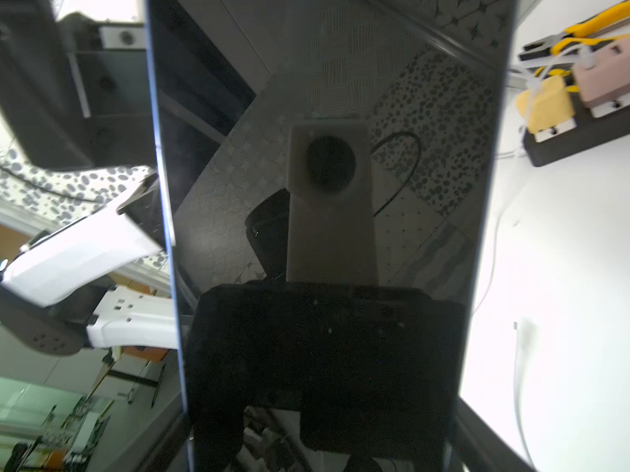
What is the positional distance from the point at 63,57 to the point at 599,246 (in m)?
0.418

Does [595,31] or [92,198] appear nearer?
[595,31]

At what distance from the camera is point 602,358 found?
0.227 m

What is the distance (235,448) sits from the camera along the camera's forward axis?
7.0 cm

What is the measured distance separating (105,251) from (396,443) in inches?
12.72

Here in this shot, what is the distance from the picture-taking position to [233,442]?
0.070 meters

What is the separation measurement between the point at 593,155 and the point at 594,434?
0.266 m

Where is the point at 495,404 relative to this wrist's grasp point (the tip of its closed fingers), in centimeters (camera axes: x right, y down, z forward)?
(17.9, 10.7, 17.1)

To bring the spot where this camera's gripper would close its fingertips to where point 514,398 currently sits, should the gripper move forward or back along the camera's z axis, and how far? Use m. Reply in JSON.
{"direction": "forward", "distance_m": 0.162}

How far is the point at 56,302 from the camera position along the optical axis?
29.8cm

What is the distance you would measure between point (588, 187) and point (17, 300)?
2.063ft

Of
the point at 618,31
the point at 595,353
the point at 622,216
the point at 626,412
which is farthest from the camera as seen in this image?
the point at 618,31

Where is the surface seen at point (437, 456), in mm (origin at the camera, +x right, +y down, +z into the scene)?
(28, 47, 61)

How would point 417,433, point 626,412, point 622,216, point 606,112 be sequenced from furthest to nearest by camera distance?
point 606,112, point 622,216, point 626,412, point 417,433

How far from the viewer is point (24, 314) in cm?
28.3

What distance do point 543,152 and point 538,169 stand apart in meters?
0.023

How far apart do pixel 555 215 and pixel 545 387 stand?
0.174 meters

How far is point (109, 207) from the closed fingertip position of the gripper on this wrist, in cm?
29.1

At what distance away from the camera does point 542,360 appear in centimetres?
25.5

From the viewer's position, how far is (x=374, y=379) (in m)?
0.065

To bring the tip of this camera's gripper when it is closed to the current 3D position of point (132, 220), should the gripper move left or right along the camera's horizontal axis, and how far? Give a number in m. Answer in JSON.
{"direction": "left", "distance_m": 0.186}

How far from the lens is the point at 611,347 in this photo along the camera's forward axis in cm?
22.6

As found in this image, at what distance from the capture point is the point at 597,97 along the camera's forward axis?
0.281m

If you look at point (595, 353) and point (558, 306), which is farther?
point (558, 306)

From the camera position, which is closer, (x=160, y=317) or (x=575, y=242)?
(x=575, y=242)

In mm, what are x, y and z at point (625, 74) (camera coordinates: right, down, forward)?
(309, -150, 263)

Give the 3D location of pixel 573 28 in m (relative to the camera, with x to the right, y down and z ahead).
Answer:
(0.373, -0.279, 0.378)
